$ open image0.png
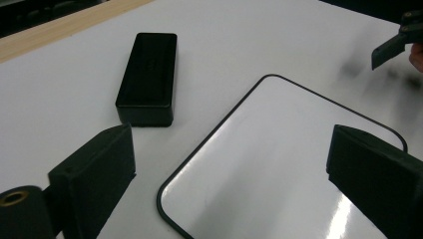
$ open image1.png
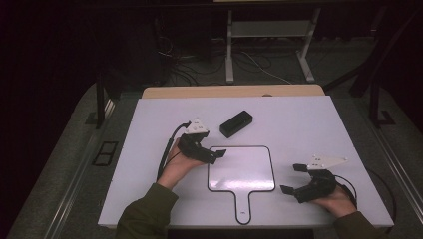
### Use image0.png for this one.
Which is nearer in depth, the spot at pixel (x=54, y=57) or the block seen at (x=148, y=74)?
the block seen at (x=148, y=74)

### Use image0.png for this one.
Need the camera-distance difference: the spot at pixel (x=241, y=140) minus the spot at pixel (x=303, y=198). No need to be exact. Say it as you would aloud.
three centimetres

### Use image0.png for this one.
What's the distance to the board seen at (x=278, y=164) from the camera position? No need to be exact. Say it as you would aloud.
nineteen centimetres

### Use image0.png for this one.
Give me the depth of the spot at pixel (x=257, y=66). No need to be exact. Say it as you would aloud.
twenty-eight centimetres

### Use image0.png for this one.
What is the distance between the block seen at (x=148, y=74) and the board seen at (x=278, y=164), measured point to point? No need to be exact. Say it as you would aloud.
fifteen centimetres

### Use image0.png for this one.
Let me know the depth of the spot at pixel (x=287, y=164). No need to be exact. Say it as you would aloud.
nineteen centimetres

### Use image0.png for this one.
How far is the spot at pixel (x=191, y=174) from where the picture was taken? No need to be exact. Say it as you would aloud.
eighteen centimetres

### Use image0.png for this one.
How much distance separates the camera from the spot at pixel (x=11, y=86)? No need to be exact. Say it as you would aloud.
twenty-three centimetres

